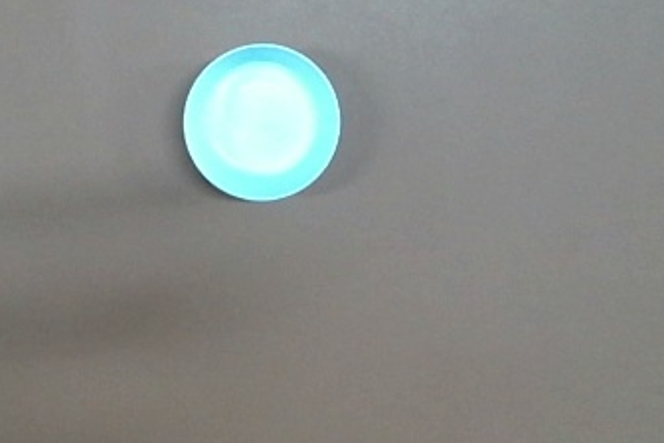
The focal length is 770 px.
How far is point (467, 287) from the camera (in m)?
0.650
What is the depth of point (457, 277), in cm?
64.9
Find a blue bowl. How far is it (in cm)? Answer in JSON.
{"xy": [261, 119], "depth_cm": 60.9}
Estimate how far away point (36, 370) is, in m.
0.669
